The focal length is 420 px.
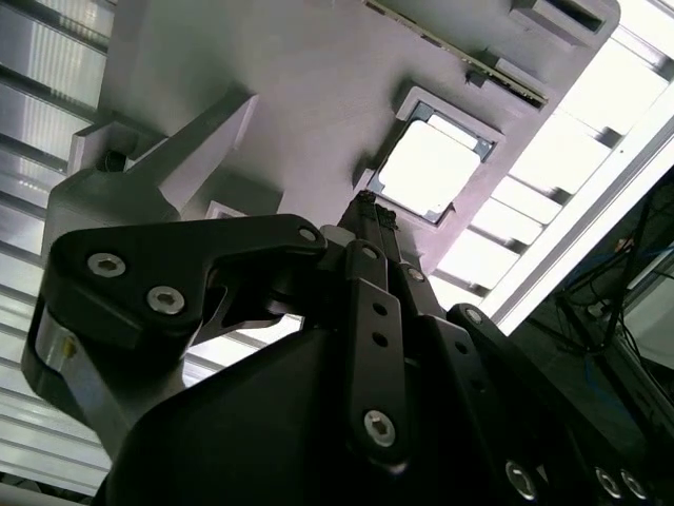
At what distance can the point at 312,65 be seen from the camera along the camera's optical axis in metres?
0.210

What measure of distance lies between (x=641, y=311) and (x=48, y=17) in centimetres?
140.2

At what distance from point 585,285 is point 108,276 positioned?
52.13 inches

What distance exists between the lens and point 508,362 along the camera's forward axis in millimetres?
103

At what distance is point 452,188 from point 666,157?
0.126 metres

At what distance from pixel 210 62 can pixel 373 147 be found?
95 mm

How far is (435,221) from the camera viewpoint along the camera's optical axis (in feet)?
0.789

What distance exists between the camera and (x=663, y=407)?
0.937m

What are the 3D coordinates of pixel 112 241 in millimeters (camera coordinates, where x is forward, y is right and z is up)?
(78, -42, 2)

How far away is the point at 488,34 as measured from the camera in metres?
0.200

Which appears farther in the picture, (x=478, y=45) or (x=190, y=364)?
(x=190, y=364)

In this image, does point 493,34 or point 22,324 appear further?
point 22,324

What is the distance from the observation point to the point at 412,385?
0.087 metres

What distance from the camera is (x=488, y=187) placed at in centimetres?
24.1

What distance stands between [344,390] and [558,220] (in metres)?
0.238

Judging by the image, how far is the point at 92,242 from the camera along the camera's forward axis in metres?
0.076

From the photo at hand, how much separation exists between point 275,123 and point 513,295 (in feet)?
0.640

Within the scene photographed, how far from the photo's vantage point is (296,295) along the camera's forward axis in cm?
11.0

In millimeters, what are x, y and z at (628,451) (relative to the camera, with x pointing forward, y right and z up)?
(1702, 1208, -827)

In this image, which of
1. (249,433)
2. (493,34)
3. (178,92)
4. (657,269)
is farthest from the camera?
(657,269)

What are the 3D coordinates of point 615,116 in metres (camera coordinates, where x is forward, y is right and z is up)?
(0.223, 0.151, 0.073)

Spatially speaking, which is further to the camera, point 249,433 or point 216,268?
point 216,268

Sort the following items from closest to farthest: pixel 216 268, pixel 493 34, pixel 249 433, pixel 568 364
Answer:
pixel 249 433 → pixel 216 268 → pixel 493 34 → pixel 568 364
